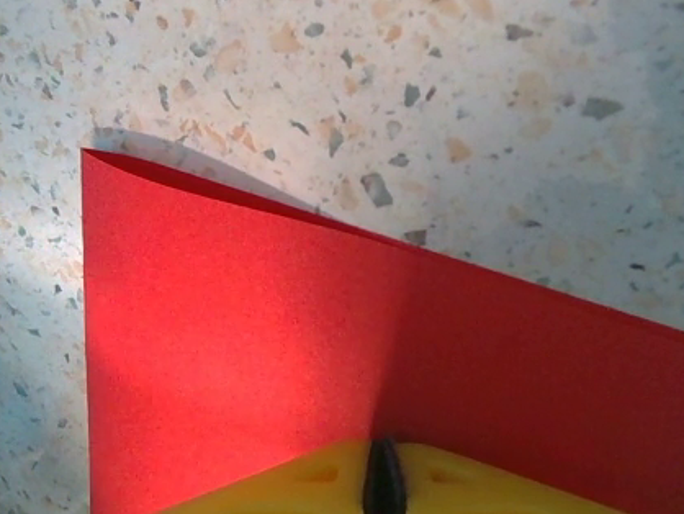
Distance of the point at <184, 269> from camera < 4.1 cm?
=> no
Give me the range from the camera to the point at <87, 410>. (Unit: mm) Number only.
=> 126
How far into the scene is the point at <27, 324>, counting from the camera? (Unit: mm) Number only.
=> 129
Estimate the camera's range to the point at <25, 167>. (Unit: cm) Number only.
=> 11.3
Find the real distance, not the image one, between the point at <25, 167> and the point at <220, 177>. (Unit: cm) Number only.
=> 4.3
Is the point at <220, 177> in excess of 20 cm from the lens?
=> no
